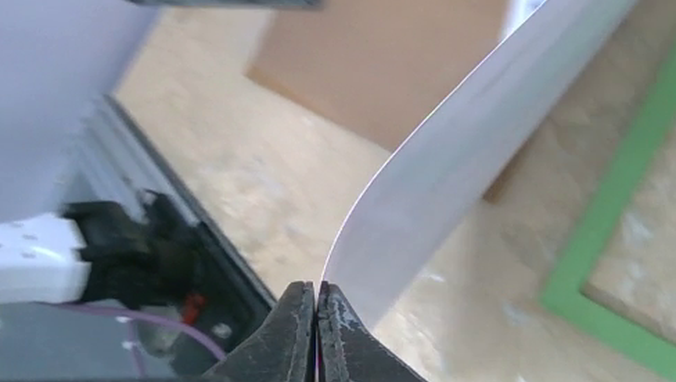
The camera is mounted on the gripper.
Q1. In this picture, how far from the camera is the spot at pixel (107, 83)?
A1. 30.2 inches

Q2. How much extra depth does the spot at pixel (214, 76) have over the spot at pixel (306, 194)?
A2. 3.9 inches

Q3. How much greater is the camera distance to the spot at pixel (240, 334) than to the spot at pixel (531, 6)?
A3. 3.8 inches

